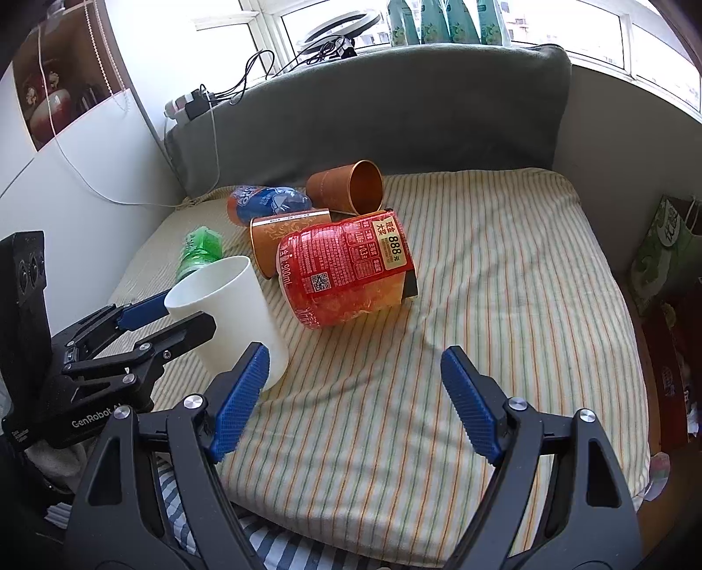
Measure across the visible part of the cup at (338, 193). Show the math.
Actual size ≈ 9.4 cm
Edges: (312, 201), (382, 182)
Size in the image = √((382 - 312)² + (201 - 182)²) = 73 px
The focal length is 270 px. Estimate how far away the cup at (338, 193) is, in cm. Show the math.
Depth = focal length · actual size / size in the image = 270 · 9.4 / 73 = 34.8 cm
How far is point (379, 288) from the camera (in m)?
0.183
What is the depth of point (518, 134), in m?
0.311
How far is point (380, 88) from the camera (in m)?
0.332
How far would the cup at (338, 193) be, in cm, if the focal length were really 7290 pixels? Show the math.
Depth = focal length · actual size / size in the image = 7290 · 9.4 / 73 = 938.7 cm
